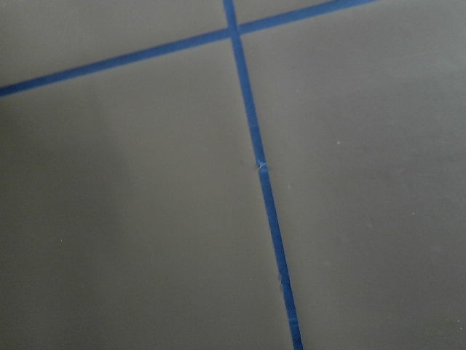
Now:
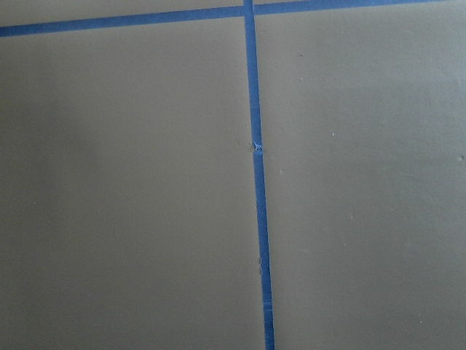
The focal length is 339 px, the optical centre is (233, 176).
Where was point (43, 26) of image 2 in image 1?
[49, 79]
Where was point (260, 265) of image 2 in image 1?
[280, 282]
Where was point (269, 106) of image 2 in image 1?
[268, 123]
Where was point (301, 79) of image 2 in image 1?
[297, 91]
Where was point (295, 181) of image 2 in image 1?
[305, 195]
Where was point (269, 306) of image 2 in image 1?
[295, 322]
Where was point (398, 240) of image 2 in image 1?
[424, 244]
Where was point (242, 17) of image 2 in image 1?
[229, 39]
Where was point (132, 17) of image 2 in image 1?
[125, 58]
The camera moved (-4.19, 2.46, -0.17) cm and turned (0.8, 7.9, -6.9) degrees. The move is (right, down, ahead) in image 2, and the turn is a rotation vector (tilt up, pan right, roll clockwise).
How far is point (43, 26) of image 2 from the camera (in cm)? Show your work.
In image 1: (49, 79)
Lens distortion: small
Corrected for the turn = (49, 79) rotated by (-0.8, -7.9, 6.9) degrees = (-1, 50)
Shift in x = -1 - 43 = -44 px
Pixels from centre = -1 - 233 = -234 px
Depth = (focal length × move right - pixels from centre × move ahead) / shift = (339 × (-4.19) - (-234) × (-0.17)) / (-44) = (-1420.41 - 39.78) / (-44) = -1460.19 / (-44) = 33.2 cm
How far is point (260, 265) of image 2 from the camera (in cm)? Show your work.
In image 1: (280, 282)
Lens distortion: small
Corrected for the turn = (280, 282) rotated by (-0.8, -7.9, 6.9) degrees = (220, 289)
Shift in x = 220 - 260 = -40 px
Pixels from centre = 220 - 233 = -13 px
Depth = (focal length × move right - pixels from centre × move ahead) / shift = (339 × (-4.19) - (-13) × (-0.17)) / (-40) = (-1420.41 - 2.21) / (-40) = -1422.62 / (-40) = 35.6 cm
